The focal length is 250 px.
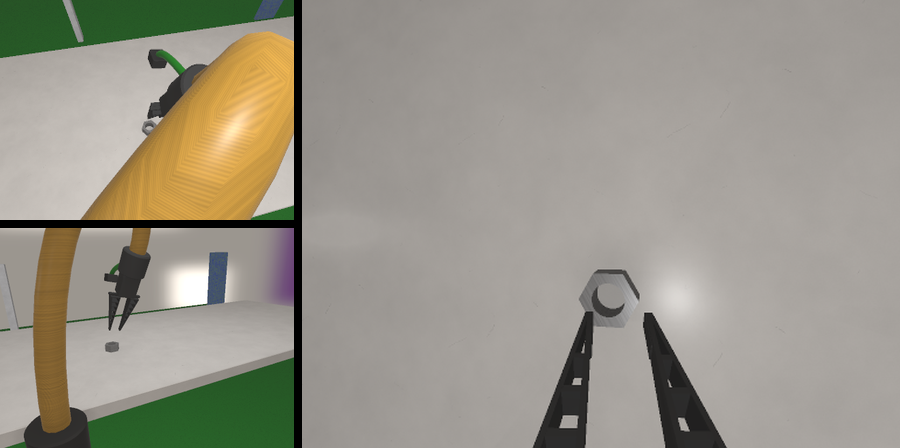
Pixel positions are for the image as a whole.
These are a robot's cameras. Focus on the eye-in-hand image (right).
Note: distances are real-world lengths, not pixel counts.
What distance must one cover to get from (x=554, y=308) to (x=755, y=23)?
0.27 m

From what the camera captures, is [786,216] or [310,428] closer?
[786,216]

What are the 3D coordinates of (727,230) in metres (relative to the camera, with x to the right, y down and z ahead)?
(0.095, 0.005, 0.184)

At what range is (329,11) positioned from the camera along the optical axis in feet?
0.87

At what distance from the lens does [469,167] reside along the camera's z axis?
227 millimetres

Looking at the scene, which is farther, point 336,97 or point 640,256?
point 336,97

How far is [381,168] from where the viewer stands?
9.70 inches

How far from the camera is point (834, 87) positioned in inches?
6.84

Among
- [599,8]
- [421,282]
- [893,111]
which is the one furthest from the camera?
[421,282]

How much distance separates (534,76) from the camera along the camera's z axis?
0.22 meters

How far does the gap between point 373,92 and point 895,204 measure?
1.483 ft

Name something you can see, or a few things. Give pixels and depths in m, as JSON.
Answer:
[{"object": "nut", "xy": [602, 310], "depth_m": 0.189}]

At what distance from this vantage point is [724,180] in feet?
0.61

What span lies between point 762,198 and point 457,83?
28.3 cm

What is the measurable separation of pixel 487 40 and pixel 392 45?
0.11 meters

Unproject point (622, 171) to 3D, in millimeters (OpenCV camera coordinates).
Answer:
(18, -43, 200)

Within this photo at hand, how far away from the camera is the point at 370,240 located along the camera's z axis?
247mm

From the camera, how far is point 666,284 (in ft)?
0.63
